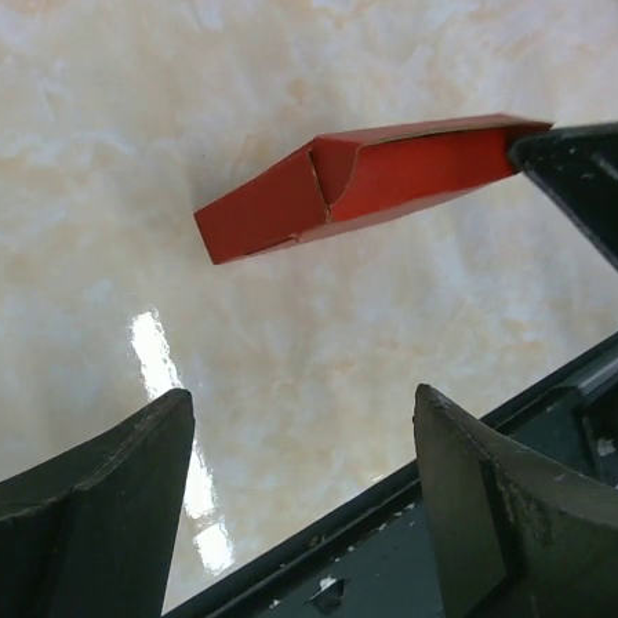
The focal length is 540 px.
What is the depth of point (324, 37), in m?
0.299
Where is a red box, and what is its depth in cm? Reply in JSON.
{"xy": [351, 180], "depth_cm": 17.1}
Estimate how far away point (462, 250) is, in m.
0.349
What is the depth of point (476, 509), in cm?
9.6
